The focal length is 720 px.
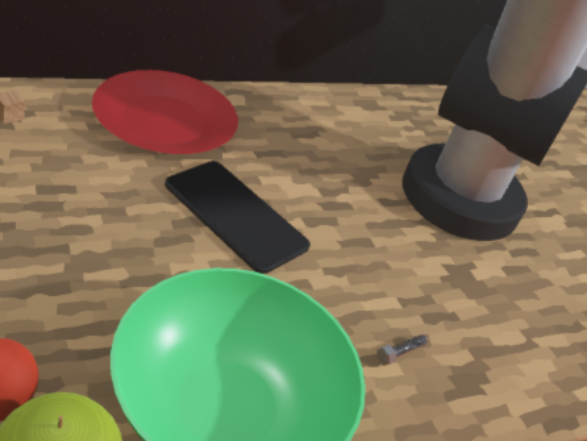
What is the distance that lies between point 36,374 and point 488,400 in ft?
1.25

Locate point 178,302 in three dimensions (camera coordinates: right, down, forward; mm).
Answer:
(-94, 66, 586)

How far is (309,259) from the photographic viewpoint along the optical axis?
2.352 feet

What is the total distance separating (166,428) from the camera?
0.53 m

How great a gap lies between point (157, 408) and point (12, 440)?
0.13m

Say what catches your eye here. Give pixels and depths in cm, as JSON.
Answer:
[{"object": "bolt", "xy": [400, 349], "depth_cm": 64.3}, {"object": "cube", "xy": [9, 107], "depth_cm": 74.5}, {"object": "phone", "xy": [237, 216], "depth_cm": 72.5}, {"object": "plate", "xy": [165, 112], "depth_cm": 83.6}]

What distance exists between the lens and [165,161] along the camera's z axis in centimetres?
77.5

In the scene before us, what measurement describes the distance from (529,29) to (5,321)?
515 mm

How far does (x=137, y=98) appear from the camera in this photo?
0.84m

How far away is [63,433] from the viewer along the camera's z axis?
1.419ft

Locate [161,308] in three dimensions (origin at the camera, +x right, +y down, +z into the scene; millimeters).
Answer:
(-106, 70, 574)

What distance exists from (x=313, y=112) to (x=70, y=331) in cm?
46.5

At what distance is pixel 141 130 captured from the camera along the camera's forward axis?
79.8cm

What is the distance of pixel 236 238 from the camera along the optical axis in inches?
27.55

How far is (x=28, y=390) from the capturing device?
0.49 meters
